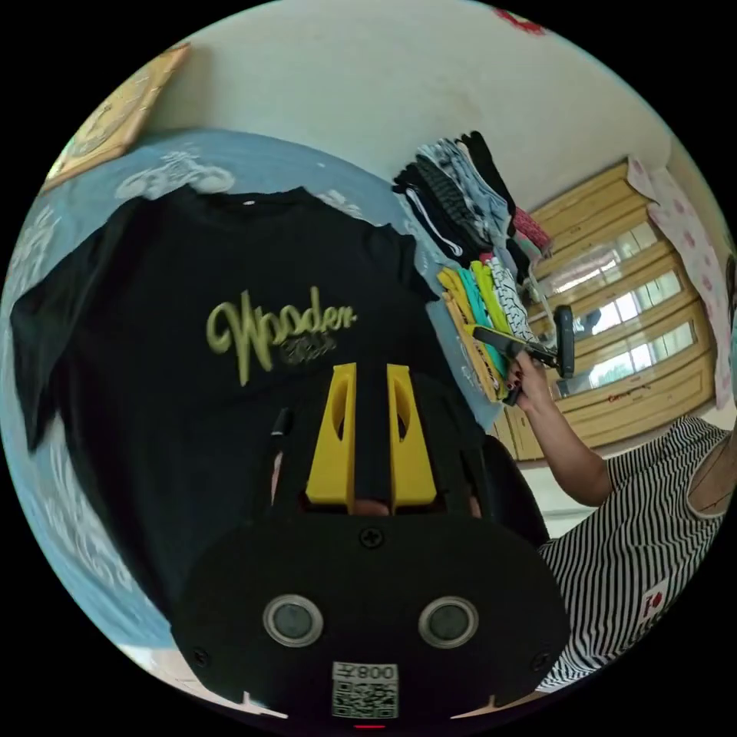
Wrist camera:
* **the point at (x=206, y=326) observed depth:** 9 inches
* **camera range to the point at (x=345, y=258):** 17 inches
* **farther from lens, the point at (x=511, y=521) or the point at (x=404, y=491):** The point at (x=511, y=521)
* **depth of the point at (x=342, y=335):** 15 inches
